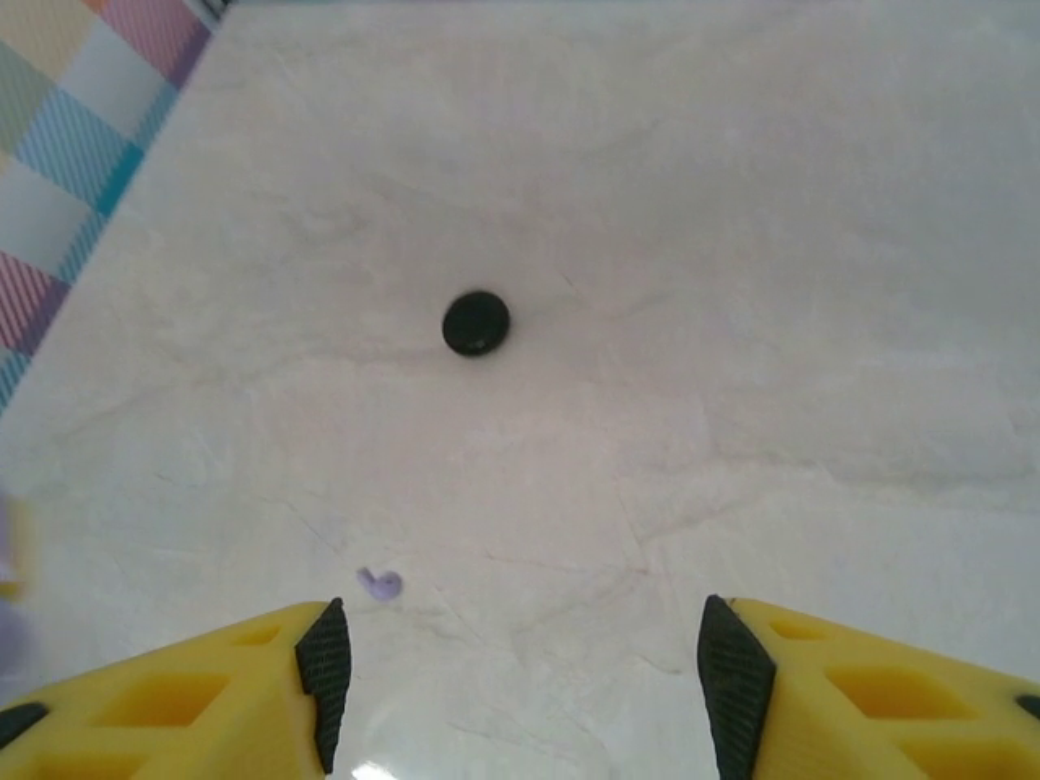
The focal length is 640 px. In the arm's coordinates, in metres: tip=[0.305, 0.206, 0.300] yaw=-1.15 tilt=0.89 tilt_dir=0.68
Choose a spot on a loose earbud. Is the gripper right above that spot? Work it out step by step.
Loose earbud: at (379, 582)
Going straight down, the gripper lands at: (684, 645)
Error right in the picture ≈ -0.192 m
Error up in the picture ≈ 0.042 m
Picture right, in the arm's axes = (cos(yaw), sin(yaw)) = (cos(-1.15), sin(-1.15)) = (0.408, -0.913)
Picture up, in the arm's axes = (-sin(yaw), cos(yaw)) = (0.913, 0.408)
Move = error right · picture right + error up · picture up = -0.192 · (0.408, -0.913) + 0.042 · (0.913, 0.408) = (-0.040, 0.192) m
Goal = tip + move = (0.305, 0.206) + (-0.040, 0.192) = (0.265, 0.398) m
Length of the move = √((-0.040)² + 0.192²) = 0.196 m
Lined up (within 0.02 m)? 0.196 ≥ 0.02, so no
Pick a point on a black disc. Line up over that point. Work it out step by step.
Black disc: at (476, 324)
Going straight down, the gripper lands at: (684, 645)
Error right in the picture ≈ -0.115 m
Error up in the picture ≈ 0.208 m
Picture right, in the arm's axes = (cos(yaw), sin(yaw)) = (cos(-1.15), sin(-1.15)) = (0.408, -0.913)
Picture up, in the arm's axes = (-sin(yaw), cos(yaw)) = (0.913, 0.408)
Move = error right · picture right + error up · picture up = -0.115 · (0.408, -0.913) + 0.208 · (0.913, 0.408) = (0.143, 0.190) m
Goal = tip + move = (0.305, 0.206) + (0.143, 0.190) = (0.448, 0.396) m
Length of the move = √(0.143² + 0.190²) = 0.238 m
Already lined up (within 0.02 m)? 0.238 ≥ 0.02, so no
